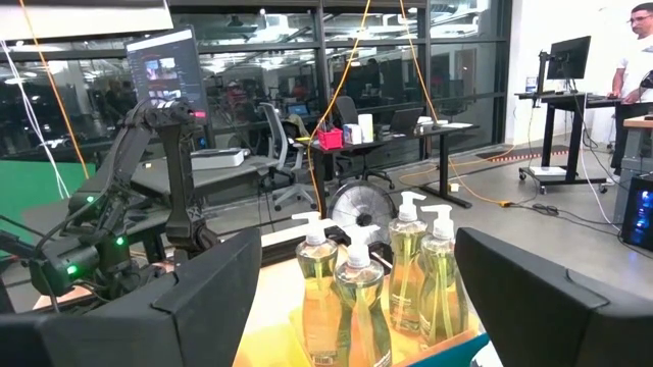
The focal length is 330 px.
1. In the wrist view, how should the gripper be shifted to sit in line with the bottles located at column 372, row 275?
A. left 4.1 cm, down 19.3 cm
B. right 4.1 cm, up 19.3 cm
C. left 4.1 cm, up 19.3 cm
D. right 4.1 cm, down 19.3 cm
D
